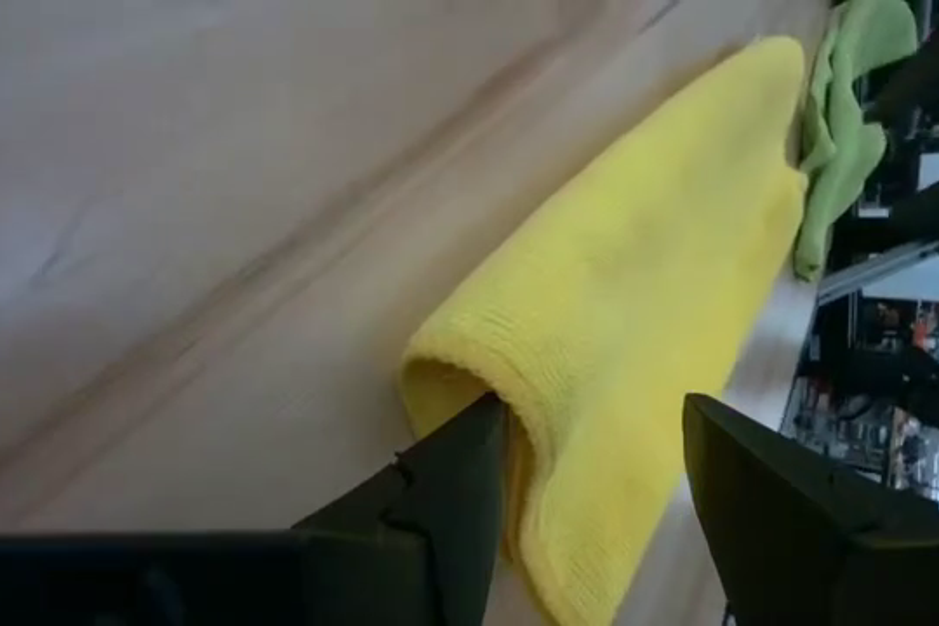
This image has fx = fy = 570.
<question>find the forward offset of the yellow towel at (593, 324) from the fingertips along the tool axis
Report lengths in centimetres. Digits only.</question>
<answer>2.4</answer>
